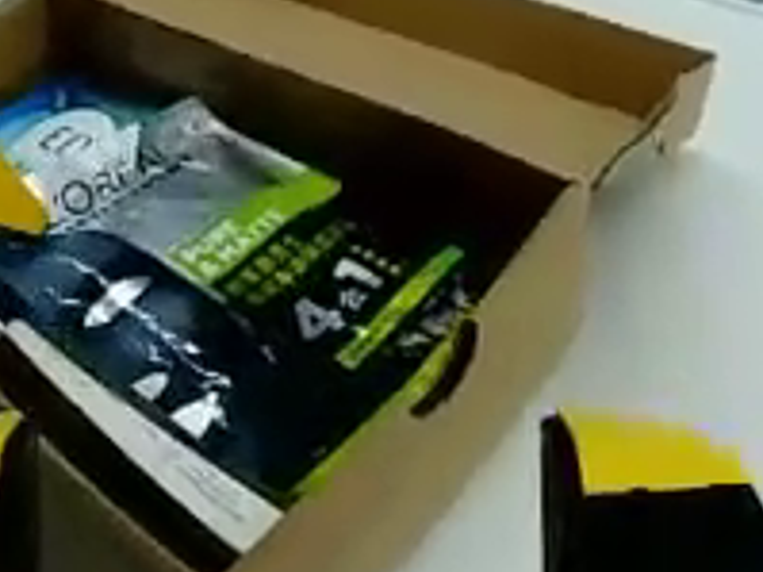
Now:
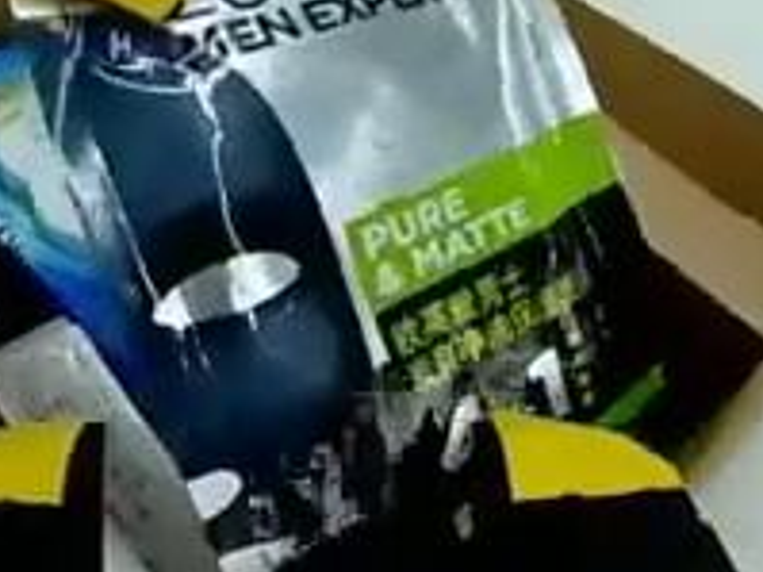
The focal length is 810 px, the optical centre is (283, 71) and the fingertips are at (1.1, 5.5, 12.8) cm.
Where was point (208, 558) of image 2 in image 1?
[165, 419]
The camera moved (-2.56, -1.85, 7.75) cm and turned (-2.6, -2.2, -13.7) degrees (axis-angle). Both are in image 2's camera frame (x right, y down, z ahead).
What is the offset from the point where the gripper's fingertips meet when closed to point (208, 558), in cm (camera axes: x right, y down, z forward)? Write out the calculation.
Same point in image 1: (165, 419)
Lens distortion: too large to triangulate
Depth by eye ≈ 13.3 cm
Right of the camera ≈ -1.4 cm
Down from the camera ≈ 9.2 cm
From the fingertips = (right, down, depth) - fingertips = (-1.4, 9.2, 13.3) - (1.1, 5.5, 12.8) = (-2.5, 3.7, 0.5) cm
Would closing now pinch that exact spot? no
